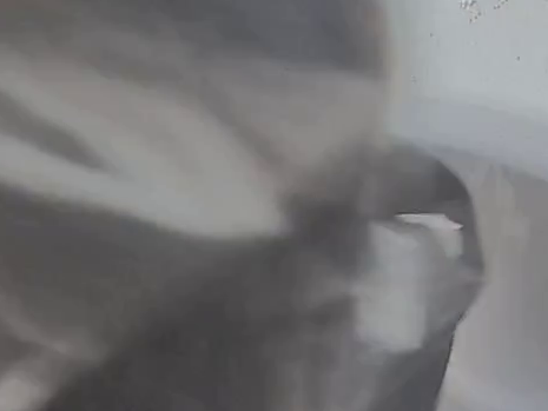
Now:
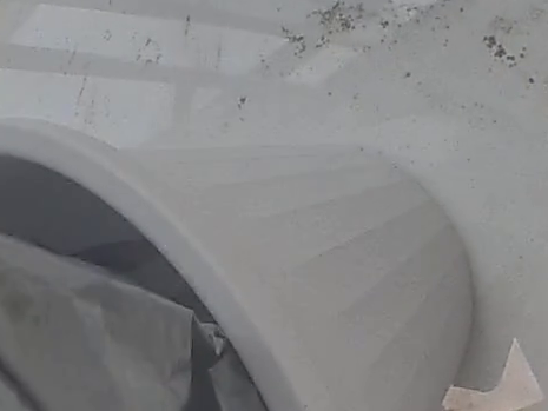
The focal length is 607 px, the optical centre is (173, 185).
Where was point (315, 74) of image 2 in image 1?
[497, 39]
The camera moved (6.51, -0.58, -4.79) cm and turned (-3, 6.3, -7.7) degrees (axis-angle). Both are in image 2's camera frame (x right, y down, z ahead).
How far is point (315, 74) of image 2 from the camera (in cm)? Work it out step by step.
Same point in image 1: (497, 39)
Lens distortion: too large to triangulate
Depth: about 36.3 cm
